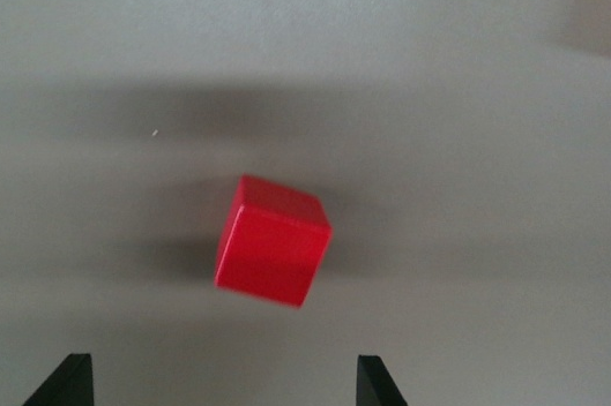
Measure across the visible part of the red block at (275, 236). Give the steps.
Real size ≈ 6.5 cm
Edge pixels: (257, 295), (291, 188)
Size in the image = √((291 - 257)² + (295 - 188)²) = 112 px
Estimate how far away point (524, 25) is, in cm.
24.4
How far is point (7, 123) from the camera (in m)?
0.25
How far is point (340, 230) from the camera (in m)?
0.28
